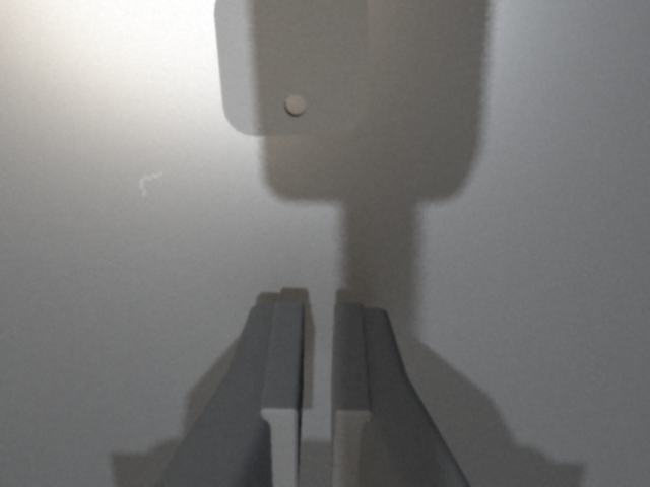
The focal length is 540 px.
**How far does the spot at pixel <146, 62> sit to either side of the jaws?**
Left by 3.2cm

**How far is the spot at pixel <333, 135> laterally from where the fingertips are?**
Right by 0.3cm

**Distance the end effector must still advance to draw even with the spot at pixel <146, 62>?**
1.5cm

